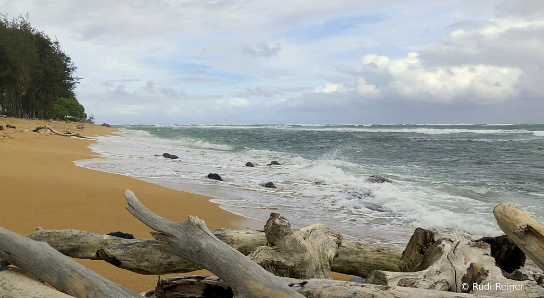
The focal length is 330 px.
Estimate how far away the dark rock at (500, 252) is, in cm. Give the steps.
Opposite edges: (485, 236), (515, 269)
True size ~ 33.5 cm
Size in pixels = sqrt((515 - 485)**2 + (269 - 236)**2) = 45 px
Distance = focal length * true size / size in pixels = 330 * 33.5 / 45 = 245.7 cm
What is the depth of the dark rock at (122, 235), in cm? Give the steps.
Opposite edges: (109, 232), (134, 238)
True size ~ 24.1 cm
Size in pixels = sqrt((134 - 109)**2 + (238 - 232)**2) = 26 px
Distance = focal length * true size / size in pixels = 330 * 24.1 / 26 = 305.9 cm
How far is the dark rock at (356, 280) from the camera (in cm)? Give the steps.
Opposite edges: (349, 278), (365, 280)
True size ~ 17.4 cm
Size in pixels = sqrt((365 - 349)**2 + (280 - 278)**2) = 16 px
Distance = focal length * true size / size in pixels = 330 * 17.4 / 16 = 358.9 cm
